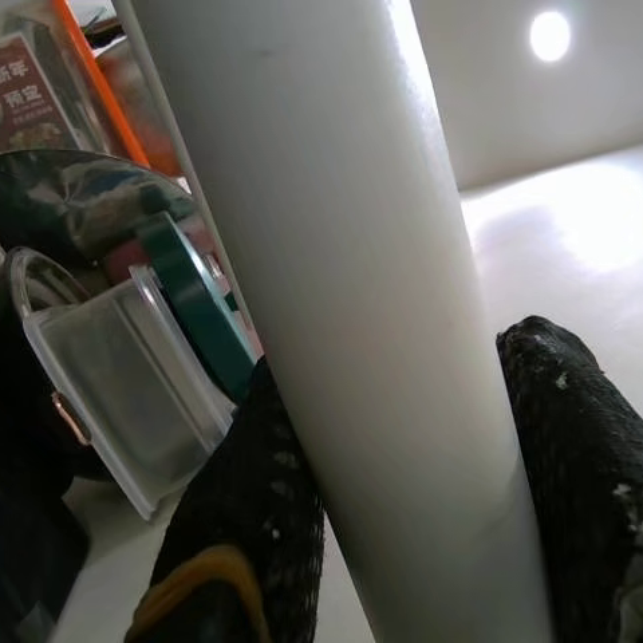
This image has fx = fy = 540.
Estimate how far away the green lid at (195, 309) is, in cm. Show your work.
Real size: about 6.2 cm
Opposite edges: (177, 319), (221, 296)
Size in the image = sqrt((221 - 177)^2 + (319 - 296)^2) = 50 px
Distance = focal length * real size / size in the image = 540 * 6.2 / 50 = 67.0 cm
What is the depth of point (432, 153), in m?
0.060
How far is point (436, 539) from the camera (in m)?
0.064
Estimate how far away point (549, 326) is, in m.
0.087
